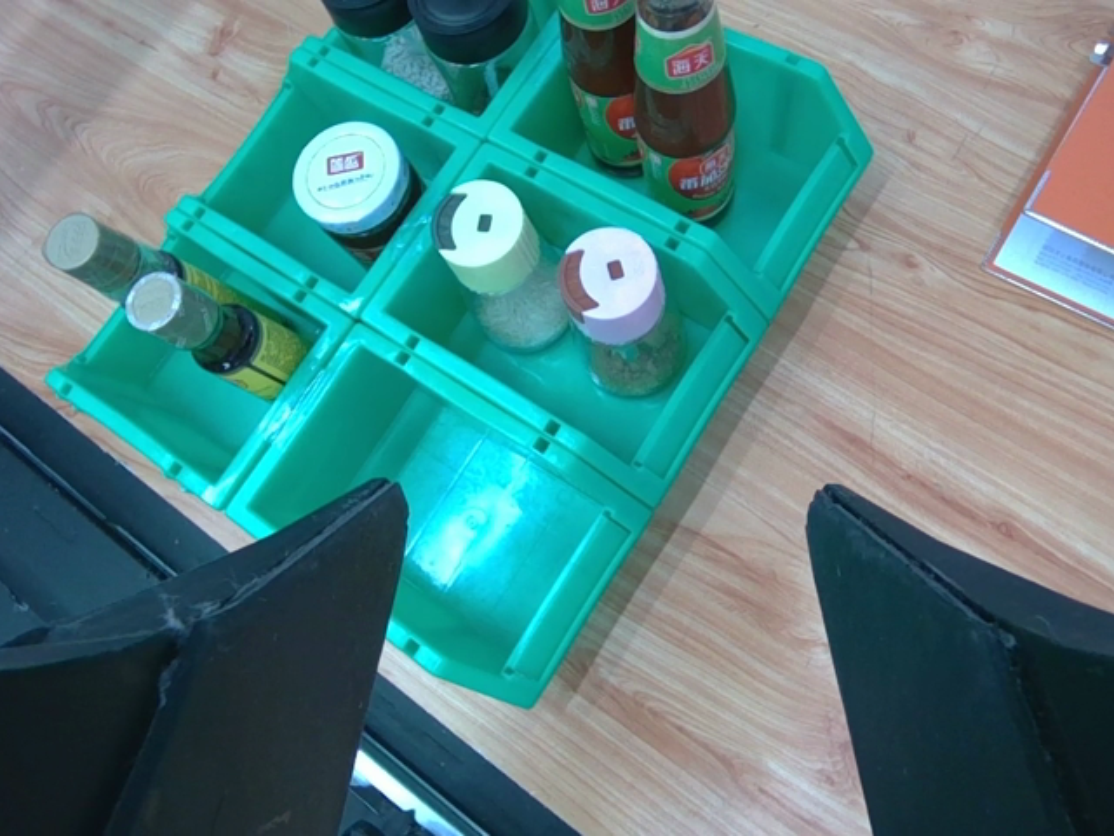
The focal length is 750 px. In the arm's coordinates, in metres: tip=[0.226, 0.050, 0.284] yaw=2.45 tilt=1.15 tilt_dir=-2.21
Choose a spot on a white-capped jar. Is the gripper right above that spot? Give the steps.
White-capped jar: pixel (355, 182)
Where the gripper would land: (666, 574)
Gap right in the image ≈ -0.154 m
Gap up in the image ≈ 0.198 m
Image right, in the arm's axes = (cos(yaw), sin(yaw)) = (cos(2.45), sin(2.45)) = (-0.770, 0.638)
Image up, in the arm's axes = (-sin(yaw), cos(yaw)) = (-0.638, -0.770)
Move = gap right × image right + gap up × image up = -0.154 × (-0.770, 0.638) + 0.198 × (-0.638, -0.770) = (-0.008, -0.251) m
Target = tip + move = (0.226, 0.050) + (-0.008, -0.251) = (0.218, -0.201) m
Distance to move = √((-0.008)² + (-0.251)²) = 0.251 m
Lined up (within 0.02 m)? 0.251 ≥ 0.02, so no
